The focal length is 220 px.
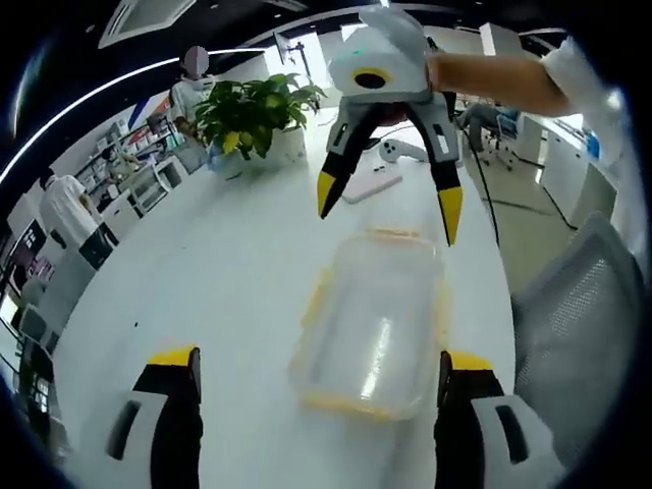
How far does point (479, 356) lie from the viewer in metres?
0.166

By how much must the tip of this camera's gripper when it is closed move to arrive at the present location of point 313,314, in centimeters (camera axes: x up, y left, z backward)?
(-2.5, 0.8, -12.8)

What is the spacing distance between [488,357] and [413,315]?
0.108 m

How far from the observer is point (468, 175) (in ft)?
1.343

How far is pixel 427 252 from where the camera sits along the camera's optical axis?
0.282 meters

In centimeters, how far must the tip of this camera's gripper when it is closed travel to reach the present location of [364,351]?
11.0

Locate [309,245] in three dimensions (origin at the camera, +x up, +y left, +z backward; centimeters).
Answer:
(1.1, 2.0, -34.2)

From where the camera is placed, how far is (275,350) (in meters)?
0.226

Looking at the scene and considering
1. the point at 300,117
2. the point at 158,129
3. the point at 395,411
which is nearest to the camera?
the point at 395,411

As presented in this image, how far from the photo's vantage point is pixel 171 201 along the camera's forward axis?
2.350 ft

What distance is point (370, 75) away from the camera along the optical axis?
0.109m

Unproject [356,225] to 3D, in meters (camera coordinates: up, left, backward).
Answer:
(0.044, -0.057, -0.354)

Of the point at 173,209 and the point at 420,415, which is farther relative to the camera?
the point at 173,209

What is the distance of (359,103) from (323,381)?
272 mm

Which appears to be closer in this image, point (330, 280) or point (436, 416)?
point (436, 416)

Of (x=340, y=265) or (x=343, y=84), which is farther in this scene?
(x=340, y=265)

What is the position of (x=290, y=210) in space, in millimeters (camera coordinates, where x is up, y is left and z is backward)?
(84, 63, -429)

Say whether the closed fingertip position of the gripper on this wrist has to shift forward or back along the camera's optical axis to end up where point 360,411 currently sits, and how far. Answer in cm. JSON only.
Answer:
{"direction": "forward", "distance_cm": 3.8}

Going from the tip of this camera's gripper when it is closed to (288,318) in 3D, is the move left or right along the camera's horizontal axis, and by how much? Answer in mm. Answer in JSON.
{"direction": "left", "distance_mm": 38}

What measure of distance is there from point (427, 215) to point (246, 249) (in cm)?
32.5

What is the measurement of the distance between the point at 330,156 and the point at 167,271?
41.4 cm

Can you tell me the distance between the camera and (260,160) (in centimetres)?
60.9

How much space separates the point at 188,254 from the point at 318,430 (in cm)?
41.5

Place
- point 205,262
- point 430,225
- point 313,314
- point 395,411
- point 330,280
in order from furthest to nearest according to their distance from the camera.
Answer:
point 205,262, point 430,225, point 330,280, point 313,314, point 395,411

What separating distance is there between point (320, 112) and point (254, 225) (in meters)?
1.367

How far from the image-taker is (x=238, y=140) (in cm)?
46.1

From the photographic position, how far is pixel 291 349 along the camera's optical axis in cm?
22.4
